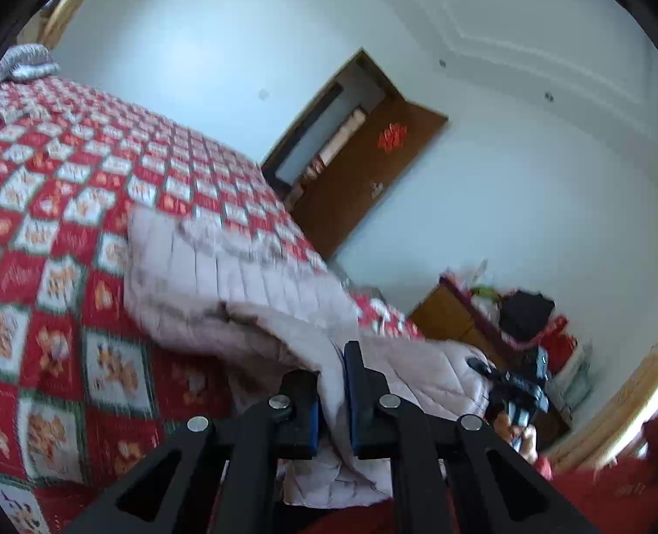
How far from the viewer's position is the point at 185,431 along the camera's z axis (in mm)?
62

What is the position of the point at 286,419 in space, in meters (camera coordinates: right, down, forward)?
(-0.014, 0.050, 0.076)

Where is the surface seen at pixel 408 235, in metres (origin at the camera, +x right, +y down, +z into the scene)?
(0.707, -0.285, 2.301)

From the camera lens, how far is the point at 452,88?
2.299 m

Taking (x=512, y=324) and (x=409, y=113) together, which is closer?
(x=512, y=324)

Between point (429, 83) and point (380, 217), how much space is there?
1912 mm

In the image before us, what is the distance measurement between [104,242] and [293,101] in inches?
96.61

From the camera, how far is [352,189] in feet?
8.929

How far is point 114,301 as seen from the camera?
9.52 inches

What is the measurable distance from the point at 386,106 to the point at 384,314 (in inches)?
110.79

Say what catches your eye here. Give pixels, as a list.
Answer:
- red patchwork bed (59, 250)
- pale quilted padded coat (250, 298)

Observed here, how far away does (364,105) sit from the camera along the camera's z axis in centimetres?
375.4

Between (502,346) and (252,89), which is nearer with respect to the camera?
(502,346)

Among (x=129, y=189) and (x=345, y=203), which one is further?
(x=345, y=203)

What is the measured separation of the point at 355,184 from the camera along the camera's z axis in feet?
8.874

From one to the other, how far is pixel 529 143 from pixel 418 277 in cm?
163.6

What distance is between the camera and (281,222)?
0.917m

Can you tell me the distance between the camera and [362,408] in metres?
0.080
